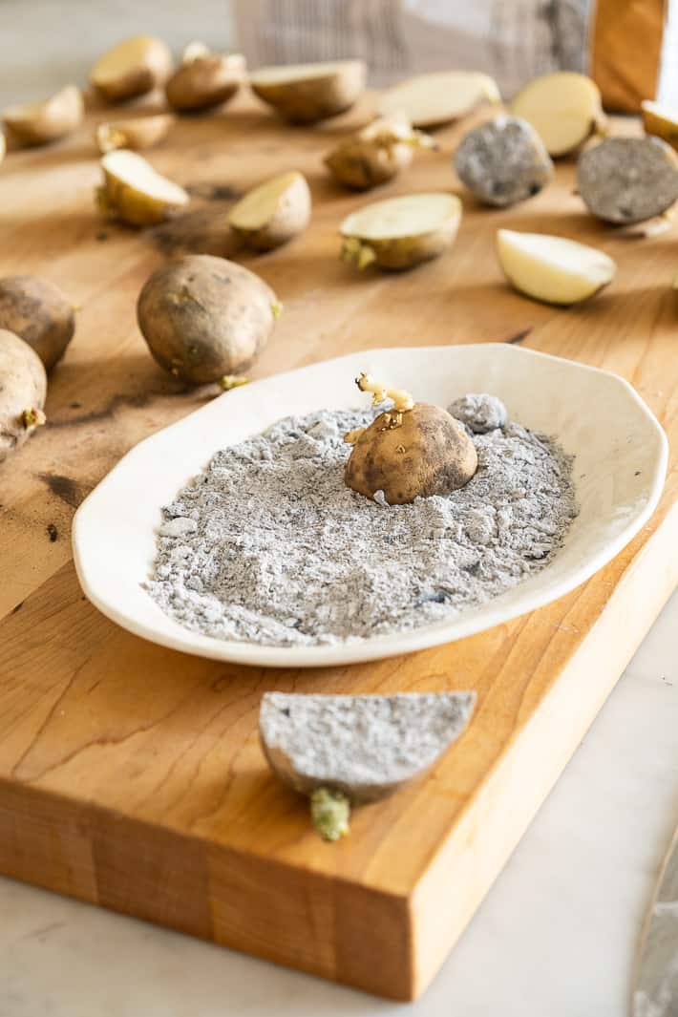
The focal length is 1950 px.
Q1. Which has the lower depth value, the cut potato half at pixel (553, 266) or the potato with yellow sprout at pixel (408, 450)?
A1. potato with yellow sprout

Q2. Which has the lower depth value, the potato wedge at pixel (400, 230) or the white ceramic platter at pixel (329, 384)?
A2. white ceramic platter

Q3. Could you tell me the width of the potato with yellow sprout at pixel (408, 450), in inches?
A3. 2.2

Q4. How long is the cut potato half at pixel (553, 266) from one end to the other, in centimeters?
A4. 5.9

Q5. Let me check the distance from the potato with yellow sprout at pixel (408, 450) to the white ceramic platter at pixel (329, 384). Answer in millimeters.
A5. 92

